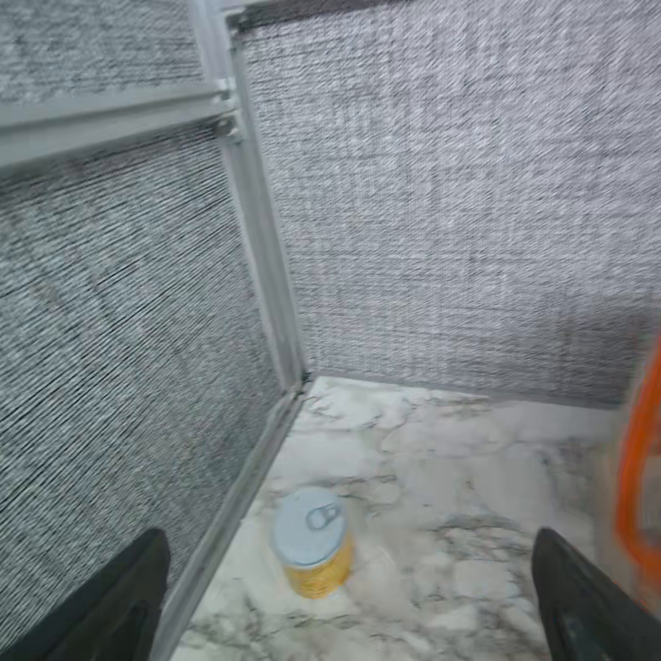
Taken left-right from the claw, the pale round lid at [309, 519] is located 0.031 m to the left.
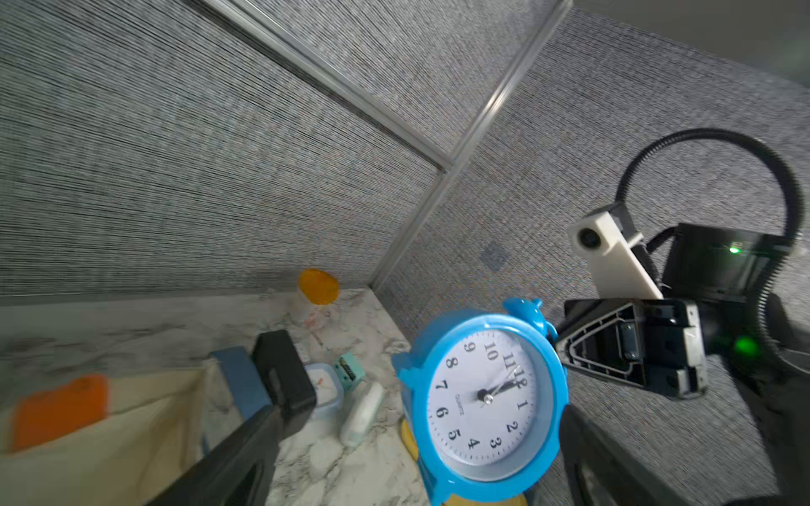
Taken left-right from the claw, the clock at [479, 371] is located 0.041 m to the right.
